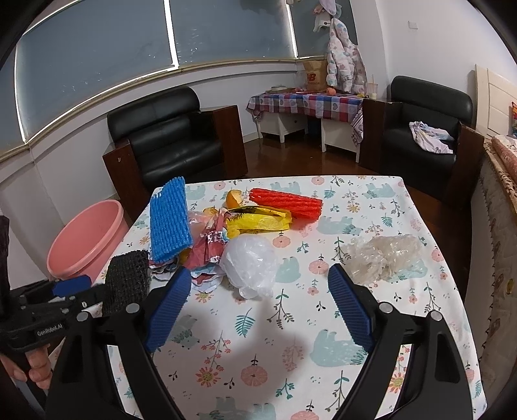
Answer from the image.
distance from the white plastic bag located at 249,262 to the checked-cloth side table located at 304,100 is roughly 1698 mm
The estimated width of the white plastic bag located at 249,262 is 55 mm.
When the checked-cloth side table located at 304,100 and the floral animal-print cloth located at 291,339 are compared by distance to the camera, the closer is the floral animal-print cloth.
